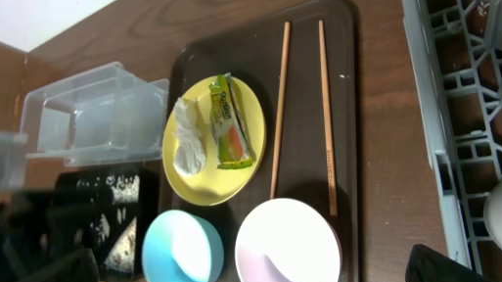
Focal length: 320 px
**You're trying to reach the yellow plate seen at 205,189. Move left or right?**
left

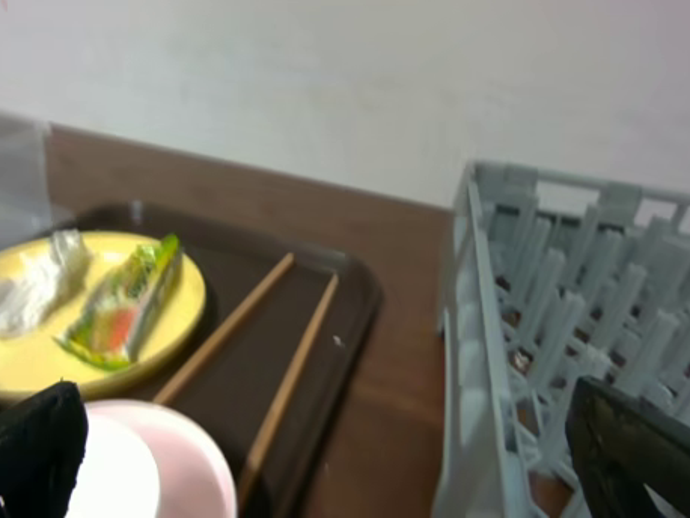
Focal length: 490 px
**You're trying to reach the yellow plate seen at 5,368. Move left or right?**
left

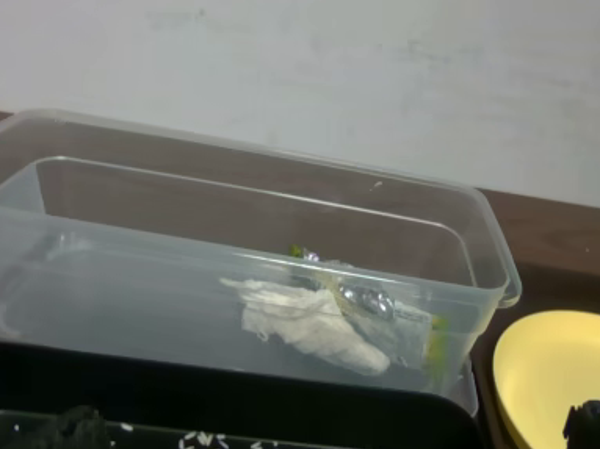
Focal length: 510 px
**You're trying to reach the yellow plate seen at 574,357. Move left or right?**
right

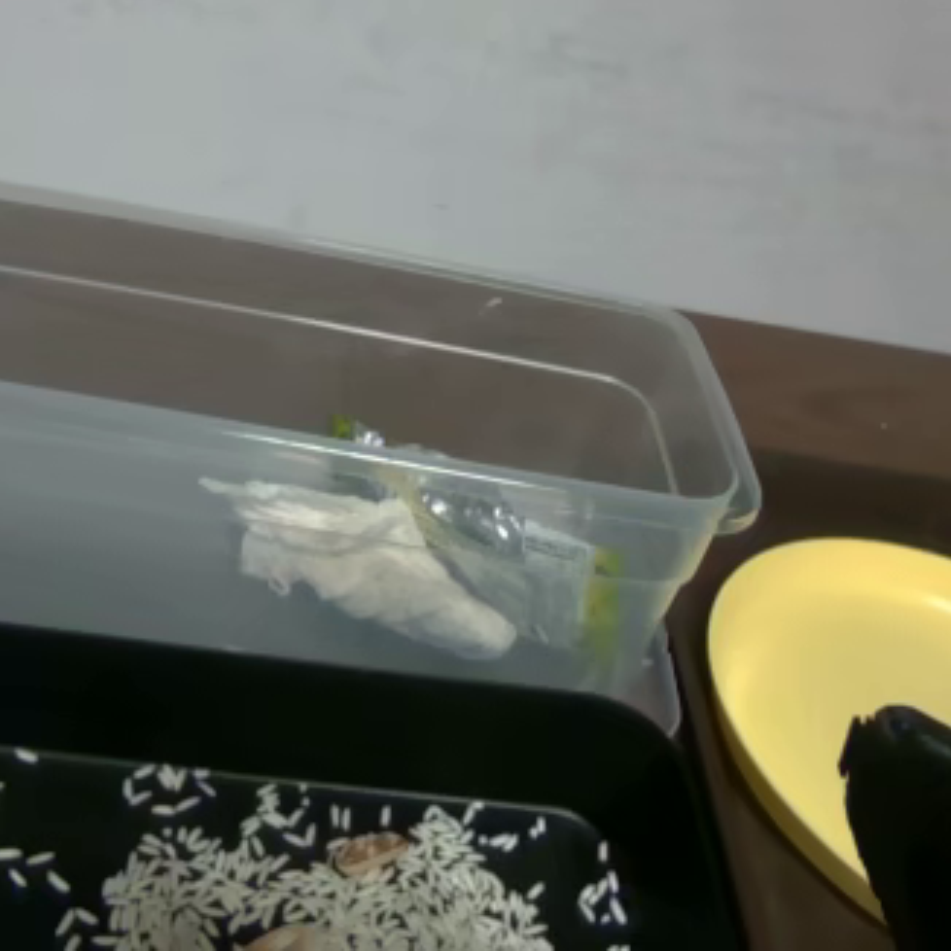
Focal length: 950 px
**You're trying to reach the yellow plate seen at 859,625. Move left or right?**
right

